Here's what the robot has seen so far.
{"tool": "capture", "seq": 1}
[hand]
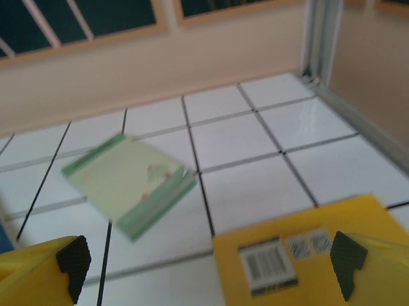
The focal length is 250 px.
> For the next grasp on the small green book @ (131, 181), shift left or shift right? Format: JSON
{"answer": "left"}
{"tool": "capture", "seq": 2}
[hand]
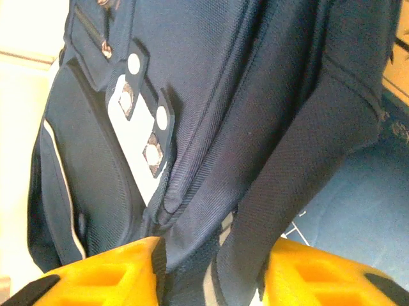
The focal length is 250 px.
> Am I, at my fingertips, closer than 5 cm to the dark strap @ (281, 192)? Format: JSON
{"answer": true}
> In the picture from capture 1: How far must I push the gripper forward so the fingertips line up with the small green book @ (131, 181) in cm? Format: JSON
{"answer_cm": 16.9}
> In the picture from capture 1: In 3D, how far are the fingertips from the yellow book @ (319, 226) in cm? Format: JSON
{"answer_cm": 14.3}
